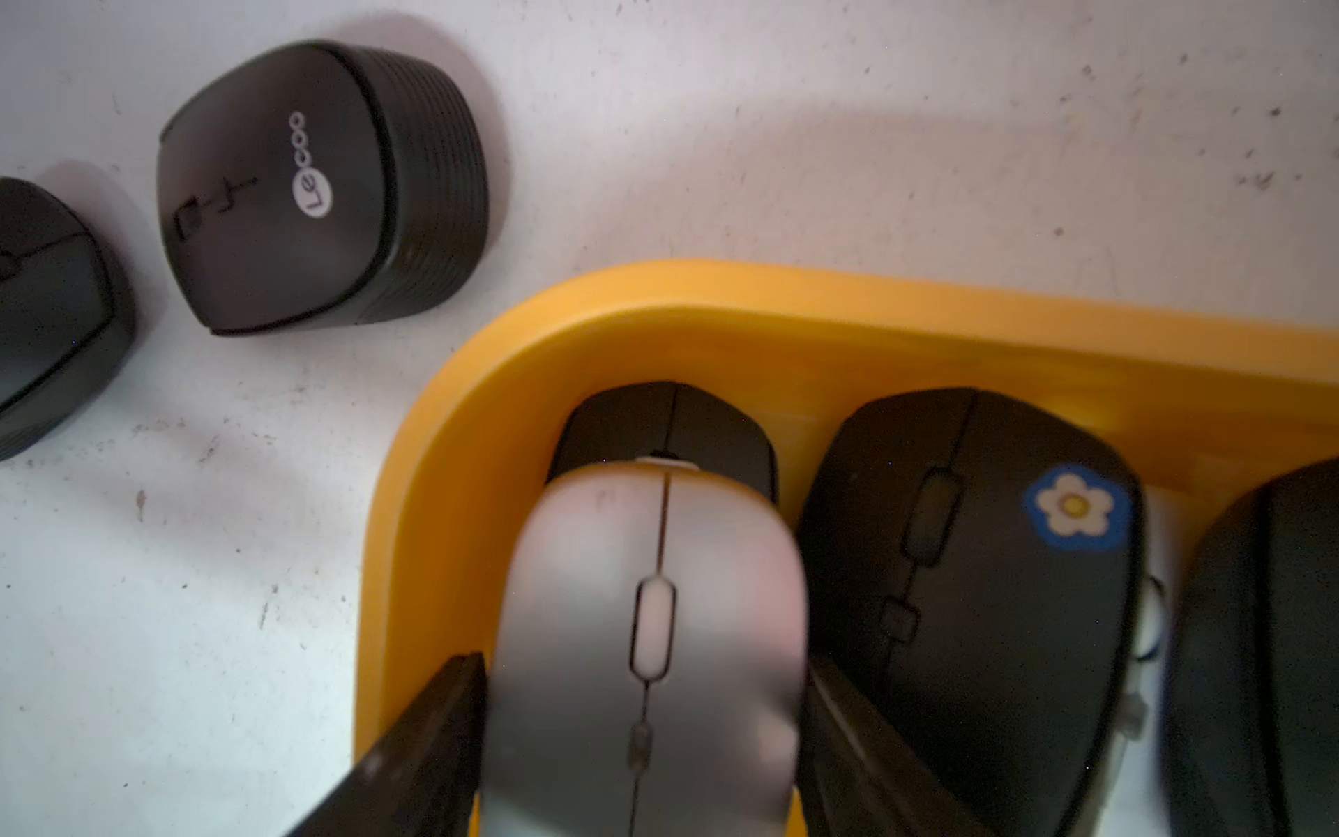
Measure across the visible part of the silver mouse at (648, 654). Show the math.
Real size ≈ 5.2 cm
Opposite edges: (496, 642), (805, 668)
Size in the image = √((805 − 496)² + (668 − 642)²) = 310 px
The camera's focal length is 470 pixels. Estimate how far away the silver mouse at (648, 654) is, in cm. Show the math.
Depth = focal length × real size ÷ size in the image = 470 × 5.2 ÷ 310 = 7.9 cm
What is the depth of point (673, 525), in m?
0.08
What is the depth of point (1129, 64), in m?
0.11
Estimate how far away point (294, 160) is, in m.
0.11
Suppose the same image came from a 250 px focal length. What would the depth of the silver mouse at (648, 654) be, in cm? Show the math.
Depth = focal length × real size ÷ size in the image = 250 × 5.2 ÷ 310 = 4.2 cm
